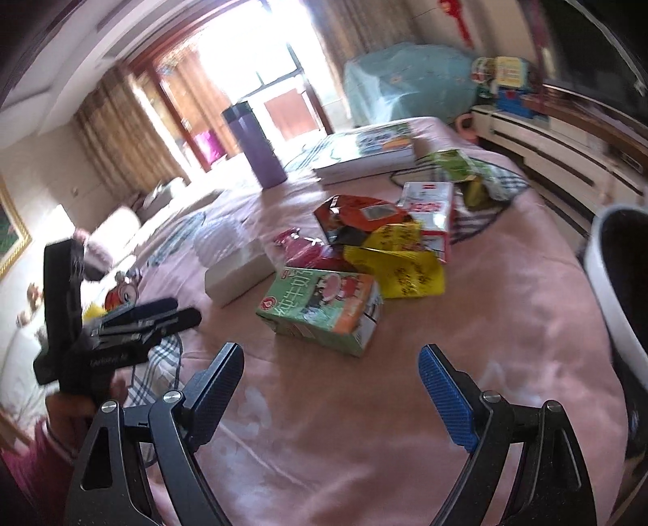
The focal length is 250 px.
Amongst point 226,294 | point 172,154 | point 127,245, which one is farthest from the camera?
point 172,154

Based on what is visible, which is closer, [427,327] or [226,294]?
[427,327]

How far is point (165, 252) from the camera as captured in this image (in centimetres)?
48.2

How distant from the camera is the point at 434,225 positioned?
176 mm

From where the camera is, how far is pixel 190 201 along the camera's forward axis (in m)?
1.421

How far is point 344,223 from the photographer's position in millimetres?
180

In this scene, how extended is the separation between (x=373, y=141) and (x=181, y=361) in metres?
0.439

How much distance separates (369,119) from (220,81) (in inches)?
101.29

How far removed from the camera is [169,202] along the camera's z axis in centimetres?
187.6

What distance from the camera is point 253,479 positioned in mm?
117

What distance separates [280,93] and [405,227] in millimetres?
3815

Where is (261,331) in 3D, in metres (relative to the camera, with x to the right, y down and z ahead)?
(-0.060, 0.048, 0.213)

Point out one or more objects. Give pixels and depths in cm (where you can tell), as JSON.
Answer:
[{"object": "white bin", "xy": [619, 291]}, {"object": "small green box", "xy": [320, 307], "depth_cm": 16.6}]

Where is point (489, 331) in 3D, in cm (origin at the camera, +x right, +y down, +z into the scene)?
(10.3, 3.5, 13.3)

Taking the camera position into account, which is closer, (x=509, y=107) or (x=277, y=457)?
(x=277, y=457)

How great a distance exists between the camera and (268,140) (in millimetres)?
438

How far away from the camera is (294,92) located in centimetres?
276.4

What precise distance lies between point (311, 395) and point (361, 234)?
4.71 inches
